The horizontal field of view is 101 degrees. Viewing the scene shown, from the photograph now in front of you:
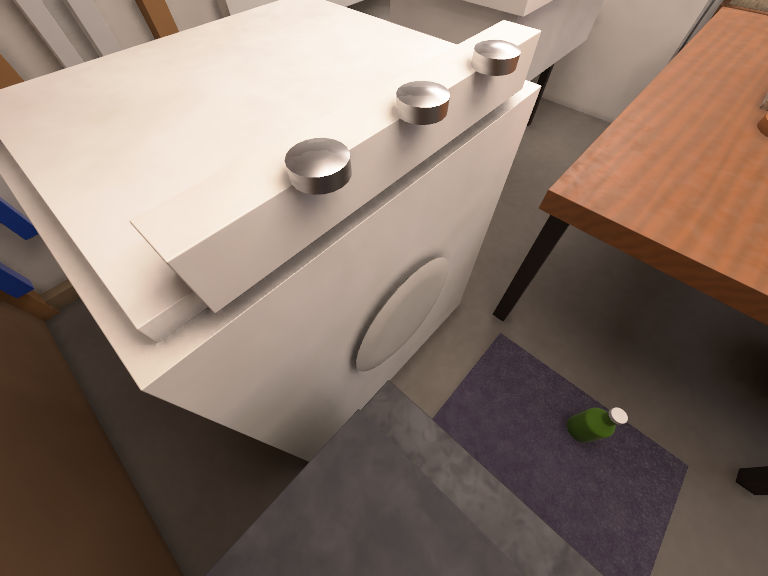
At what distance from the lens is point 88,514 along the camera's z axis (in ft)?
2.936

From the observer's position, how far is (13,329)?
127.2cm

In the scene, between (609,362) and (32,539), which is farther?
(609,362)

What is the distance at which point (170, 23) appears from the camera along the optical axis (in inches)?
49.59

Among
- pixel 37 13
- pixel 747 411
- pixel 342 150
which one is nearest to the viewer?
pixel 342 150

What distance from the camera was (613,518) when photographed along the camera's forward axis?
1.089 metres

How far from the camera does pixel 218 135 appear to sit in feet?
1.838

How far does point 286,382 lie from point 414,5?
5.153 feet

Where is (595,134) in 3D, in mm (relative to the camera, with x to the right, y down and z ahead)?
(1567, -1137, 2349)

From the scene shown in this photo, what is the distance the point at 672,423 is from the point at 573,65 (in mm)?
2475

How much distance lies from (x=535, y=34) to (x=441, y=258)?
0.481 meters

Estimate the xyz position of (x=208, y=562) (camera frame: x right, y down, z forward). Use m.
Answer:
(-0.576, 0.901, 1.041)

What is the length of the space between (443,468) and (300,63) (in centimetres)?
85.5

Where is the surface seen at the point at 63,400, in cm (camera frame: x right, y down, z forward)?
(-120.5, 42.3, 119.2)

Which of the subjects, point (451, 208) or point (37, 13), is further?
point (37, 13)

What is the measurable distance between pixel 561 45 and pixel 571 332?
1.386m

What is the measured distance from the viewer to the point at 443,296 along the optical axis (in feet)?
3.970

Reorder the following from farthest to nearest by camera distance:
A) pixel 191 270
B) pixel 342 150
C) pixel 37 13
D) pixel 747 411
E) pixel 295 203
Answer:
pixel 747 411 > pixel 37 13 > pixel 295 203 > pixel 342 150 > pixel 191 270

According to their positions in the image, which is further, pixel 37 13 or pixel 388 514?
pixel 37 13

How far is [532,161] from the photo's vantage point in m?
2.180

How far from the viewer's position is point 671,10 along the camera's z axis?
1883 millimetres

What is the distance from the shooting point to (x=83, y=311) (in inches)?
61.56

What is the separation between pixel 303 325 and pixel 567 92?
9.786ft
